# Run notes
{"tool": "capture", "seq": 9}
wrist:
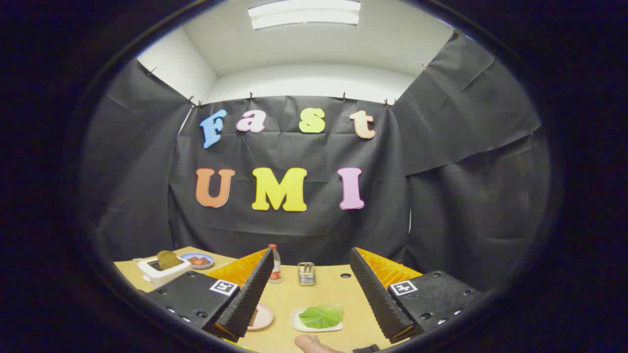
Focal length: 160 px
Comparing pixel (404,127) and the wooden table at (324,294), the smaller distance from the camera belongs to the wooden table at (324,294).
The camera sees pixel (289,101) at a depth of forty-five inches.
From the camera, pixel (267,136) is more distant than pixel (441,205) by fifteen inches.
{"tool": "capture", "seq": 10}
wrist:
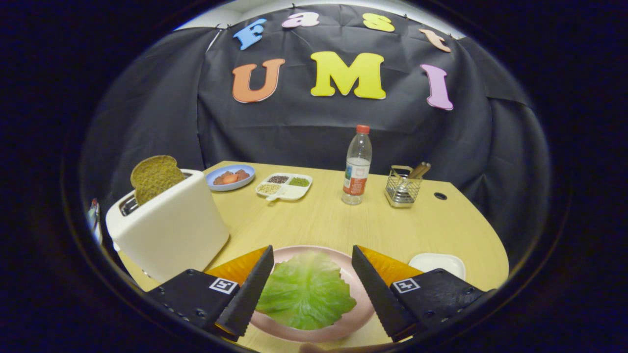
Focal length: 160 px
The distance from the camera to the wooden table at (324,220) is fourteen inches.
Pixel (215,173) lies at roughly twenty-one inches from the camera.
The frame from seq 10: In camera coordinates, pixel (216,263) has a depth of eight inches.
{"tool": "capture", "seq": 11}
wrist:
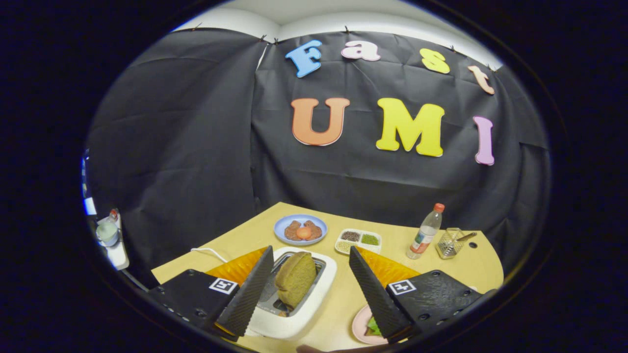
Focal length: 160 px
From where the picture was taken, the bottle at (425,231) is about fifteen inches away.
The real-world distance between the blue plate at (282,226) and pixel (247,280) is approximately twenty-one inches.
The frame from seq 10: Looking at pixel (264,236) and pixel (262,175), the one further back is pixel (262,175).
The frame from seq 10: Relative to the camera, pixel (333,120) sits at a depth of twenty-seven inches.
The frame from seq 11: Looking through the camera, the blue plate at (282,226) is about twenty-three inches away.
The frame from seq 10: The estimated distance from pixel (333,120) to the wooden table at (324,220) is twenty-one inches.
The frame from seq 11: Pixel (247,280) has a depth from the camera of three inches.
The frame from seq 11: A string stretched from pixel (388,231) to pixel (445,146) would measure twenty-two inches.
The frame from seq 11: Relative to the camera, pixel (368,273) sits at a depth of four inches.
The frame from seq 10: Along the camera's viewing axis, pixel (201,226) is eight inches out.
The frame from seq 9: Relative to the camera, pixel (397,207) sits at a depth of thirty-eight inches.
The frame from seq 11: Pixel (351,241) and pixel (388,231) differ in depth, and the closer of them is pixel (351,241).
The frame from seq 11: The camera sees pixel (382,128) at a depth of twenty-seven inches.
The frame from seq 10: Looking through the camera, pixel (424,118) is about twenty-three inches away.
